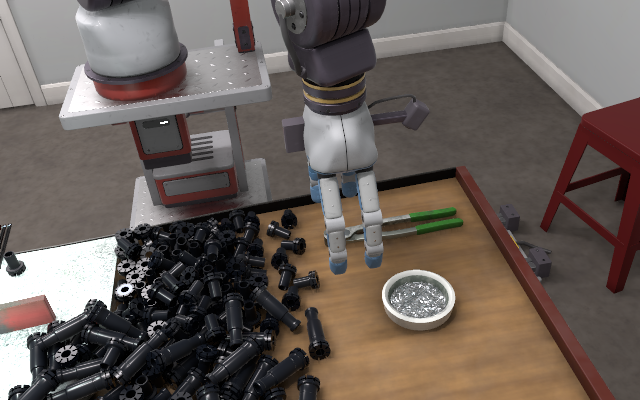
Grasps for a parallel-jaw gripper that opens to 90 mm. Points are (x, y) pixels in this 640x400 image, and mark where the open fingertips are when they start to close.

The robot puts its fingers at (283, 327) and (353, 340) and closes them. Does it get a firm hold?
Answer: No

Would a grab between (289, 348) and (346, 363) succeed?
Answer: No

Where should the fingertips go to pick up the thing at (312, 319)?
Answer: [[291, 347], [342, 334]]

